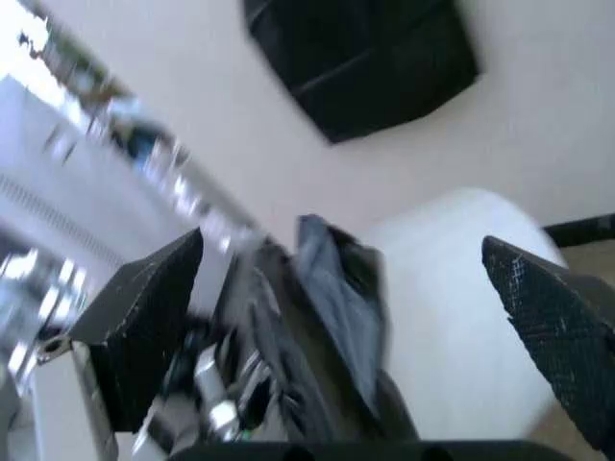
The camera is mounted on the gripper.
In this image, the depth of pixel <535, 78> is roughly 44 centimetres.
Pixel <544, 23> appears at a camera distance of 39 centimetres.
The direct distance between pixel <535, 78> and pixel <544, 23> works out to 7 centimetres.
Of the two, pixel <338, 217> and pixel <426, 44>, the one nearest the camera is pixel <426, 44>.
